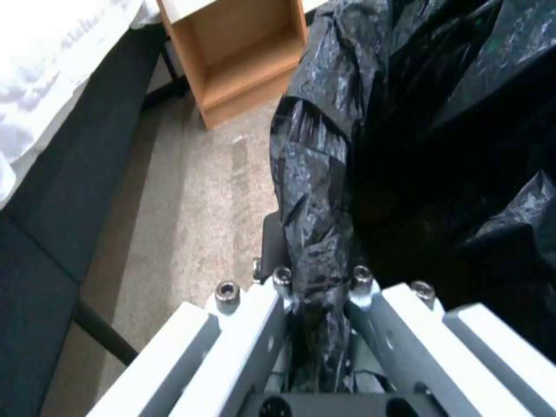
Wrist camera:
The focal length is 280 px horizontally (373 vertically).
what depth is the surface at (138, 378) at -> ~6.6 centimeters
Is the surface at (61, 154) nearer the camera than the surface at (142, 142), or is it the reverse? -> The surface at (61, 154)
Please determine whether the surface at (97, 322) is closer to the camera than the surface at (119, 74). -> Yes
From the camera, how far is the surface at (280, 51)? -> ~101.0 centimeters
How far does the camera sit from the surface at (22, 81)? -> ~34.8 centimeters
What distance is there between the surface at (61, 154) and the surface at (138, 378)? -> ~48.4 centimeters
